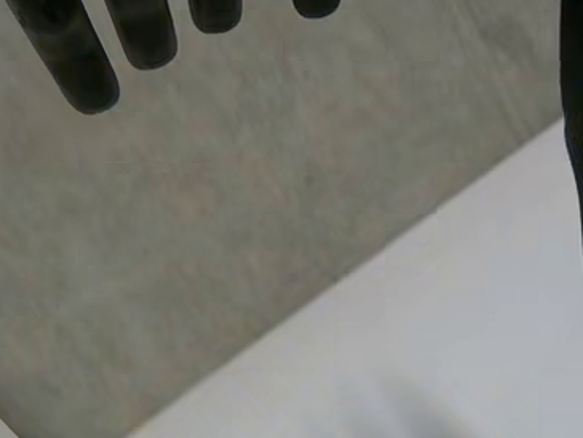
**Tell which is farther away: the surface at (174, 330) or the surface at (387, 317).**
the surface at (174, 330)

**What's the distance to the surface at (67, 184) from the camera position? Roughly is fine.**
0.57 meters

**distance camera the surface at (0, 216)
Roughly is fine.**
0.57 meters

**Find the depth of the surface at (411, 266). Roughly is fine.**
0.55 meters

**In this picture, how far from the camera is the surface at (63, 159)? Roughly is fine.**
0.57 meters

